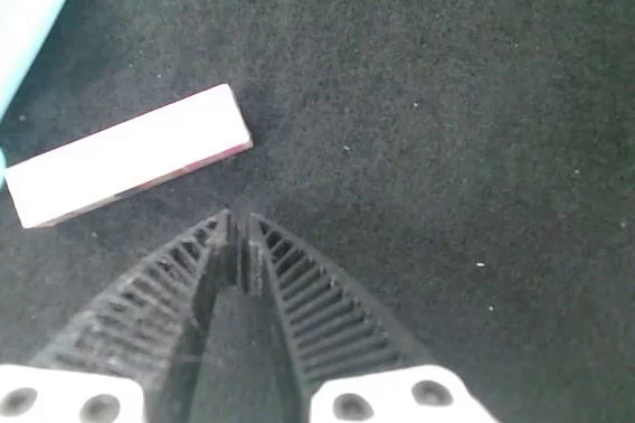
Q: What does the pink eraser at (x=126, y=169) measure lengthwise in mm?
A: 77
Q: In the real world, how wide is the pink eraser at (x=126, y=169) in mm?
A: 21
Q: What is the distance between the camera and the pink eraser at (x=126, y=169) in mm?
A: 158
